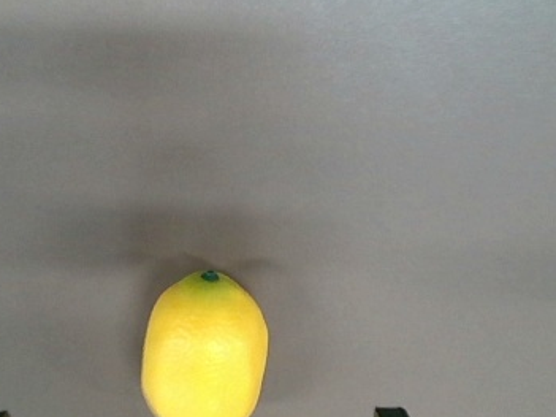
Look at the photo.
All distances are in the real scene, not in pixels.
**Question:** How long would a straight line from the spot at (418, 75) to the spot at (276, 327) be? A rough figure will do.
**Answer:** 6 inches

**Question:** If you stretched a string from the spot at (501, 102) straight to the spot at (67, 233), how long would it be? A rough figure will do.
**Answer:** 9 inches

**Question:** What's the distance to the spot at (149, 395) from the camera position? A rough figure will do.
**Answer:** 11 inches

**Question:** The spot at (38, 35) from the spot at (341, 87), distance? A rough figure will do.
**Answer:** 6 inches

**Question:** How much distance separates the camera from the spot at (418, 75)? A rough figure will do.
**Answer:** 12 inches

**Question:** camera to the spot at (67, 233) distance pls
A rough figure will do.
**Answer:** 13 inches

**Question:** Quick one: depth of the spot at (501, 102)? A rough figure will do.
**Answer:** 12 inches

